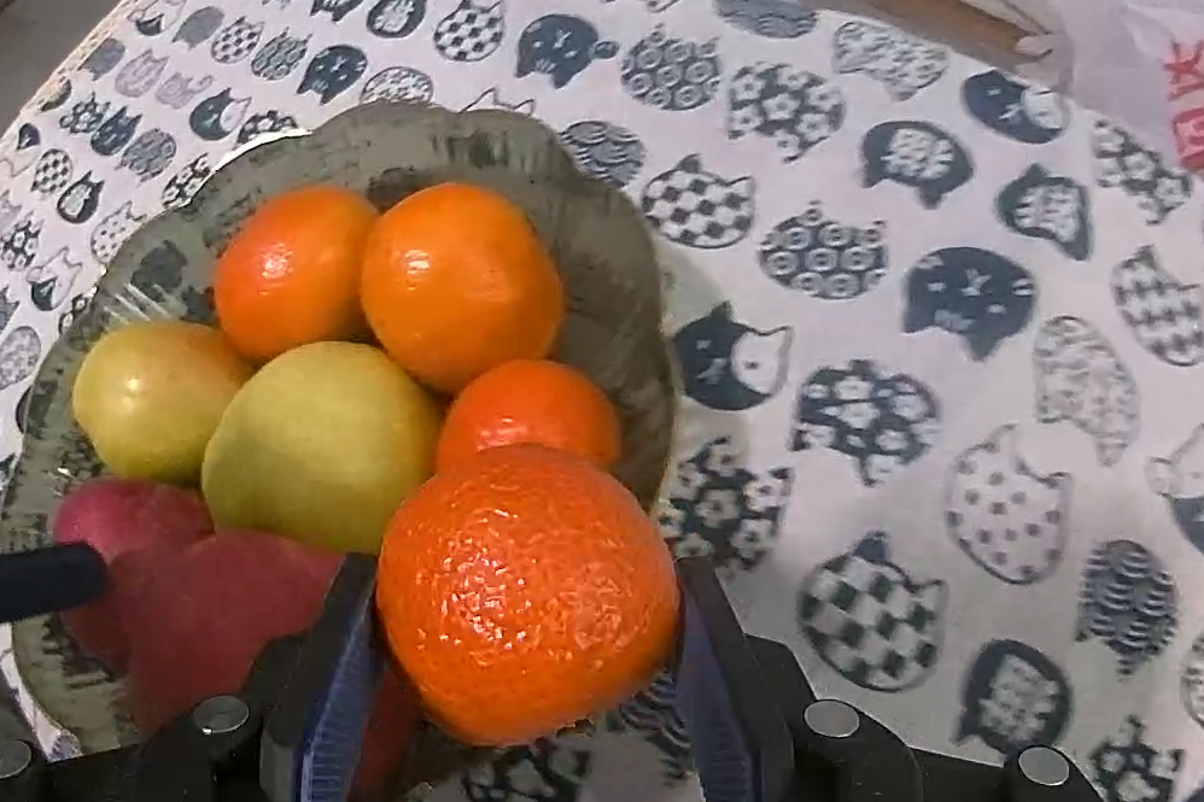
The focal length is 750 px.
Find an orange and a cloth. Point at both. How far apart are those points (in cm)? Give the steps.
Orange: at (525, 598), depth ~ 9.2 cm
Cloth: at (1034, 440), depth ~ 16.7 cm
Offset in the image plane ~ 13.8 cm
Depth offset = 16.7 - 9.2 = 7.5 cm
Straight-line distance = sqrt(offset in the image plane**2 + depth offset**2) = sqrt(13.8**2 + 7.5**2) = 15.7 cm
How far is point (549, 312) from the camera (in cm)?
21.1
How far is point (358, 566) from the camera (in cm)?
11.3
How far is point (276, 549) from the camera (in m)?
0.16
